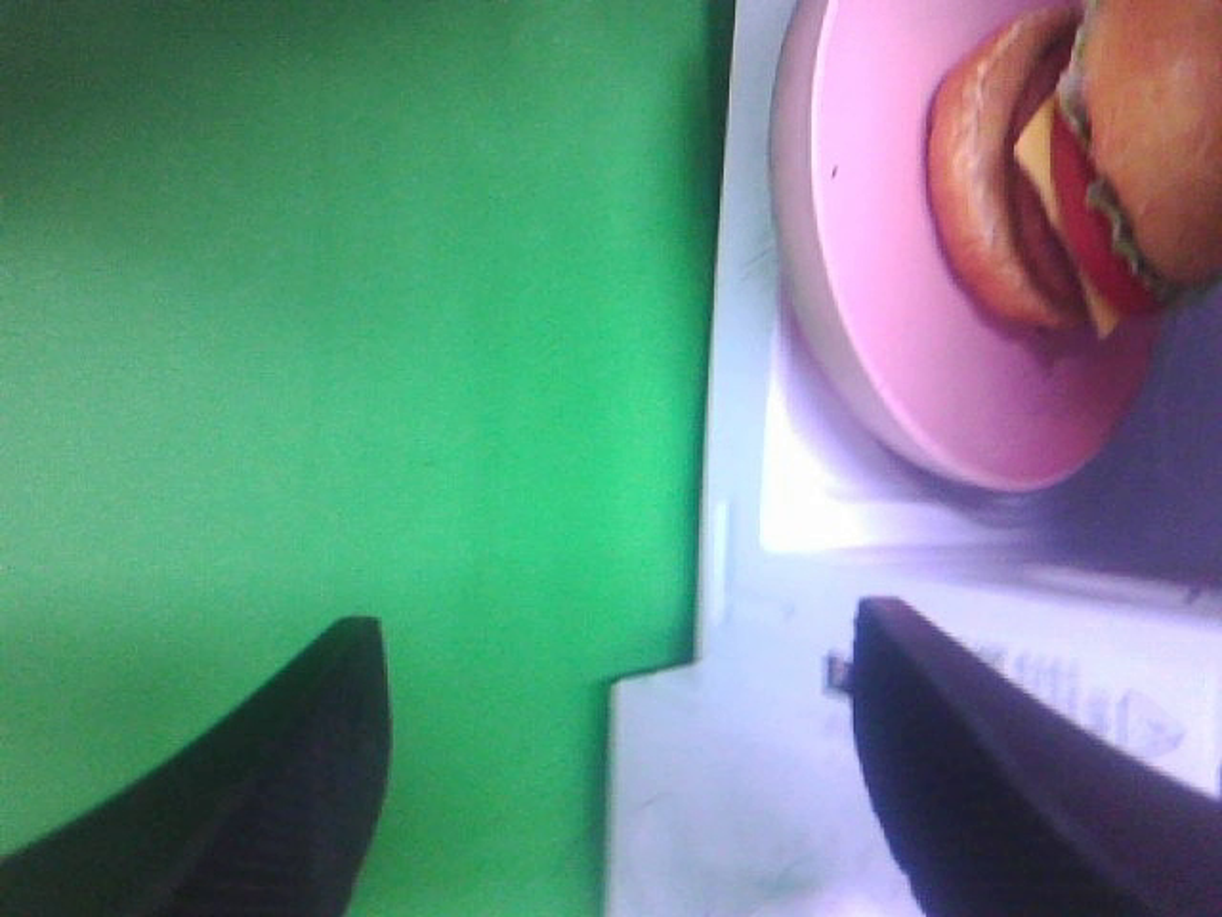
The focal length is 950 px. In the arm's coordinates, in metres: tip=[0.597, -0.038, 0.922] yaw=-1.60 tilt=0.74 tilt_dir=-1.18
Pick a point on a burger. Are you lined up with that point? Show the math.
Burger: pixel (1075, 151)
Going straight down, the gripper lands at: (210, 509)
Error right in the picture ≈ 0.226 m
Error up in the picture ≈ 0.102 m
Picture right, in the arm's axes = (cos(yaw), sin(yaw)) = (cos(-1.60), sin(-1.60)) = (-0.029, -1.000)
Picture up, in the arm's axes = (-sin(yaw), cos(yaw)) = (1.000, -0.029)
Move = error right × picture right + error up × picture up = 0.226 × (-0.029, -1.000) + 0.102 × (1.000, -0.029) = (0.095, -0.229) m
Target = tip + move = (0.597, -0.038) + (0.095, -0.229) = (0.692, -0.267) m
Distance to move = √(0.095² + (-0.229)²) = 0.248 m
Lined up (within 0.02 m)? 0.248 ≥ 0.02, so no
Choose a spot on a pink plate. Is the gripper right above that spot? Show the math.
Pink plate: pixel (995, 405)
Going straight down, the gripper lands at: (210, 509)
Error right in the picture ≈ 0.232 m
Error up in the picture ≈ 0.022 m
Picture right, in the arm's axes = (cos(yaw), sin(yaw)) = (cos(-1.60), sin(-1.60)) = (-0.029, -1.000)
Picture up, in the arm's axes = (-sin(yaw), cos(yaw)) = (1.000, -0.029)
Move = error right × picture right + error up × picture up = 0.232 × (-0.029, -1.000) + 0.022 × (1.000, -0.029) = (0.015, -0.233) m
Target = tip + move = (0.597, -0.038) + (0.015, -0.233) = (0.612, -0.271) m
Distance to move = √(0.015² + (-0.233)²) = 0.233 m
Lined up (within 0.02 m)? 0.233 ≥ 0.02, so no
